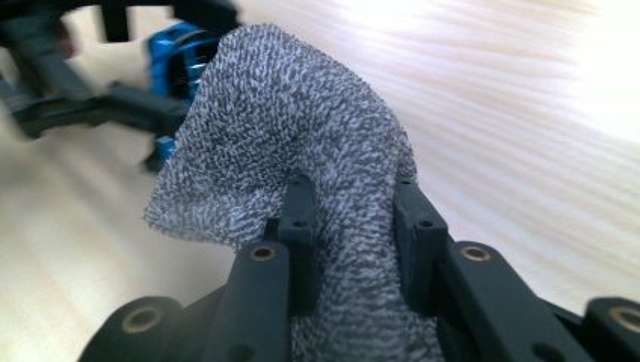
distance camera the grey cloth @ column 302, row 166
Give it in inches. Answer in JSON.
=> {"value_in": 3.4}
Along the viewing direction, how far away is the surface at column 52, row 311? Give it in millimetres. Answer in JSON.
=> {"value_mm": 166}
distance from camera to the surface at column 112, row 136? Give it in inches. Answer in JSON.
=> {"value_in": 8.5}
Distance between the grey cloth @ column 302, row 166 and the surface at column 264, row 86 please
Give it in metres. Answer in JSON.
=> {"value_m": 0.024}
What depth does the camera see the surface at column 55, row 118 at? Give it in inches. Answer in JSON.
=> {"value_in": 5.2}
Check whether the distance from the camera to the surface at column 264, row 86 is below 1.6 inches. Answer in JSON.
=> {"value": false}
